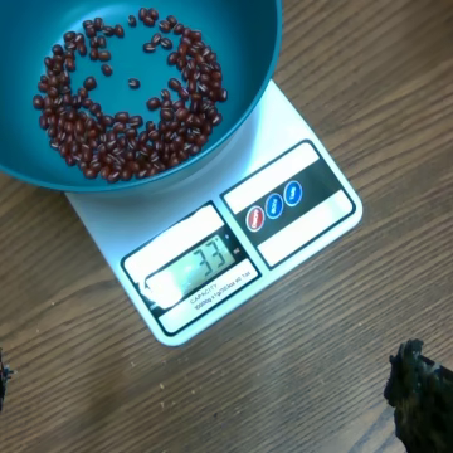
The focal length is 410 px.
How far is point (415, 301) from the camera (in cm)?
25.7
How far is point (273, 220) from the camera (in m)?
0.252
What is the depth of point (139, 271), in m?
0.247
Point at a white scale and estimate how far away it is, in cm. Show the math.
Location: (203, 234)
Edge pixels: (116, 274), (322, 145)
Size in the image = sqrt((322 - 116)**2 + (274 - 145)**2) = 243 px
Real size ~ 15.1 cm
Depth = focal length * real size / size in the image = 410 * 15.1 / 243 = 25.5 cm
